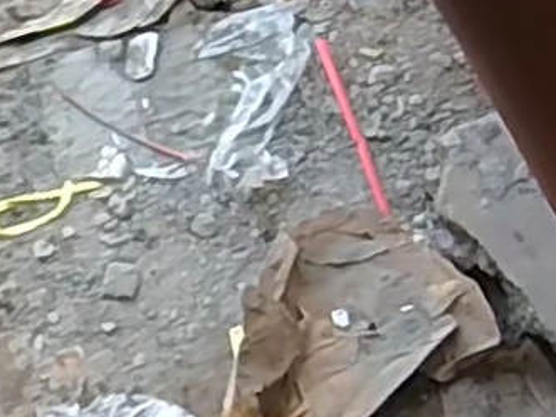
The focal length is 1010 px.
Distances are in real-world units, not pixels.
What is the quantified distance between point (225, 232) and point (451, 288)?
0.724 feet

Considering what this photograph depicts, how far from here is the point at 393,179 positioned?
971mm

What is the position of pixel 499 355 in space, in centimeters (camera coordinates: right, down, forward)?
(19.4, 12.7, 87.5)

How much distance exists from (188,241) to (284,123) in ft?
0.50

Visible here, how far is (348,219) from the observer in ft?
3.02

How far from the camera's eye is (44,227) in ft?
3.18

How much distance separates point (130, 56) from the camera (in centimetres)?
105.9

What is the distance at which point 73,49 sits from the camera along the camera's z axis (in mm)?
1070

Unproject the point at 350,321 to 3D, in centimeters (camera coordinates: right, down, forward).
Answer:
(6.5, 9.8, 89.0)

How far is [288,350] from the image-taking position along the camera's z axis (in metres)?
0.85

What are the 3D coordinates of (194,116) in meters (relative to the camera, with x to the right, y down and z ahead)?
(-0.083, -0.093, 1.016)

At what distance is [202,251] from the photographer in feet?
3.12

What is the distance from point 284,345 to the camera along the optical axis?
0.84 m

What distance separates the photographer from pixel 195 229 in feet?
3.15
